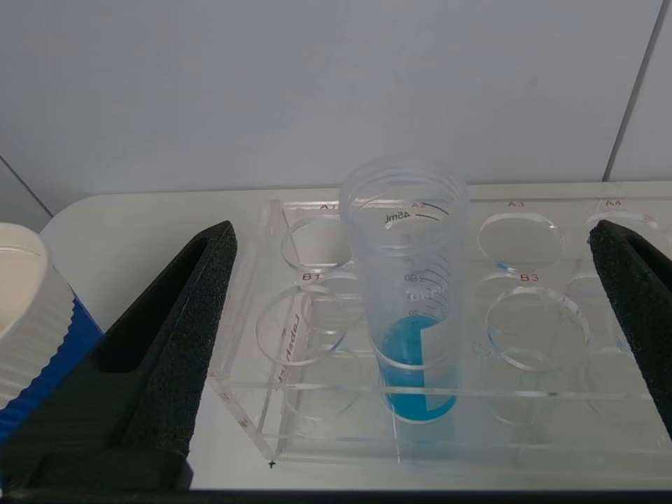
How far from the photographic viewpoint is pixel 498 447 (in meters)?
0.192

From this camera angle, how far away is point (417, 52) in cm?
23.0

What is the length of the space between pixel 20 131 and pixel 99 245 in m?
0.090

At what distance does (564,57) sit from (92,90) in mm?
267

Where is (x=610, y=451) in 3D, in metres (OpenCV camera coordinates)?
(0.117, 0.086, 0.182)

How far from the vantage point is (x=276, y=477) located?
0.203 metres

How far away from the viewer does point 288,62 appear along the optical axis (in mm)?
246

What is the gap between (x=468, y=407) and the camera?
0.201 metres

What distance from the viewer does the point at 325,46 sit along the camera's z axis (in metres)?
0.236

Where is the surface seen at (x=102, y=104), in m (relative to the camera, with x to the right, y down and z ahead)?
(-0.141, -0.090, 0.285)

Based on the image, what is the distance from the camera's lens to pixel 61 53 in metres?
0.263

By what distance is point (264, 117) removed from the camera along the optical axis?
275mm

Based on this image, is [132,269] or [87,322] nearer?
[87,322]

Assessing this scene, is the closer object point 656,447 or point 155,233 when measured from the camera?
point 656,447

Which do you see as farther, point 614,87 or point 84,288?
point 84,288

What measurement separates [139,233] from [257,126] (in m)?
0.107

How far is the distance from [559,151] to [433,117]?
79 mm
